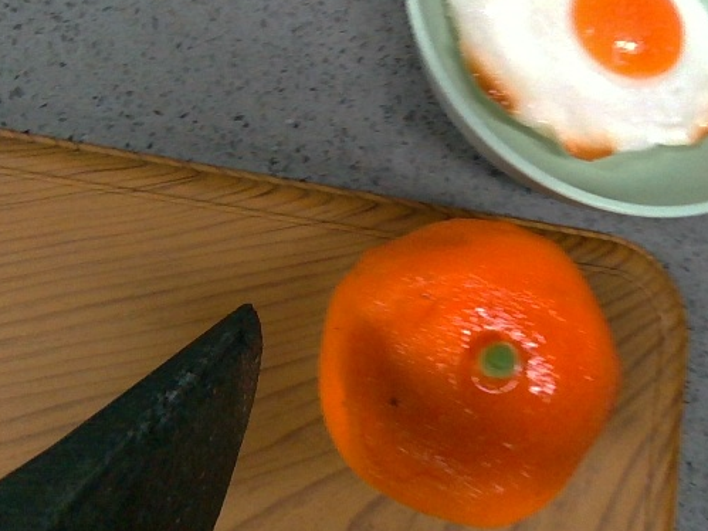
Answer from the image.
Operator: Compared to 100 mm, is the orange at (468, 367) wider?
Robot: no
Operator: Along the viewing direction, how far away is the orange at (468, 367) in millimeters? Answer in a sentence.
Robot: The depth is 113 mm.
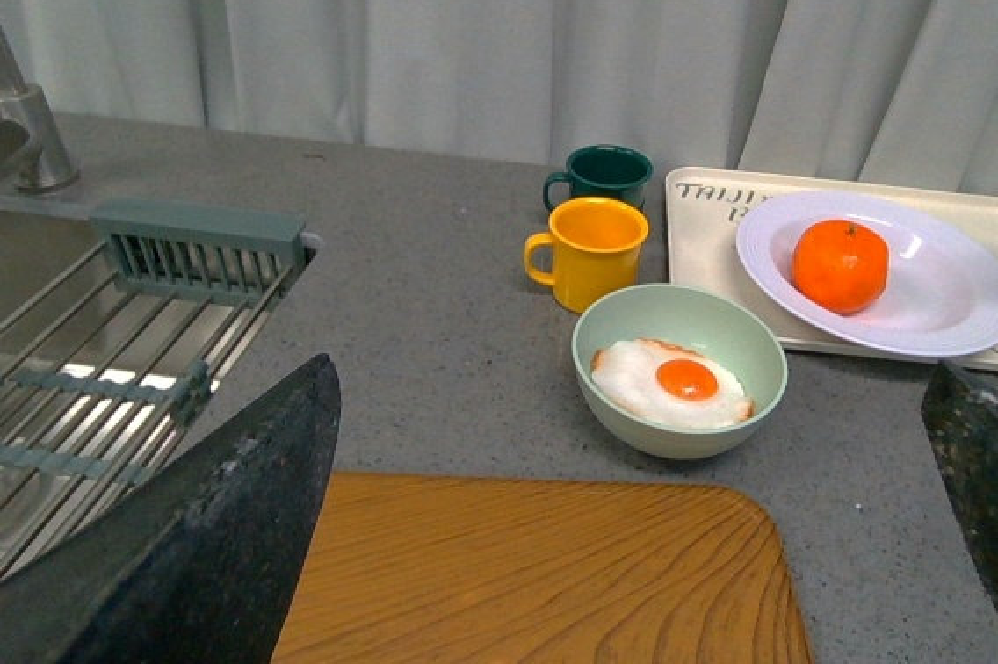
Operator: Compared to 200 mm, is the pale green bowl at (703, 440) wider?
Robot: no
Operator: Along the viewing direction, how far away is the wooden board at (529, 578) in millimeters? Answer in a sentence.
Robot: The depth is 348 mm.
